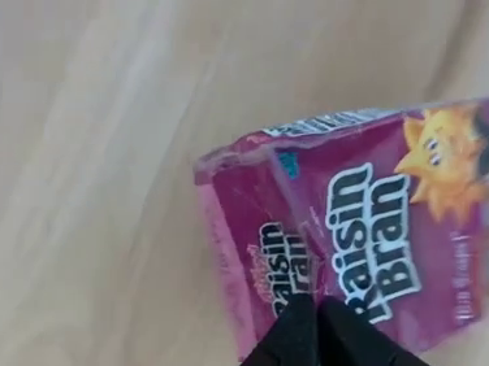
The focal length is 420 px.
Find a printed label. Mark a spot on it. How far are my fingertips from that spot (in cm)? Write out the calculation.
Where the fingertips would meet: at (315, 309), depth ~ 11.0 cm
Printed label: at (367, 214), depth ~ 11.5 cm
Ahead = object depth - fingertip depth = 11.5 - 11.0 = 0.5 cm
Right of the fingertips ~ 1.5 cm
Down from the fingertips ~ -2.5 cm
Straight-line distance = sqrt(ahead**2 + right**2 + down**2) = sqrt(0.5**2 + 1.5**2 + (-2.5)**2) = 3.0 cm
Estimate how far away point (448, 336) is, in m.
0.133
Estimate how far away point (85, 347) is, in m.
0.162
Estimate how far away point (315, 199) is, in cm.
10.8
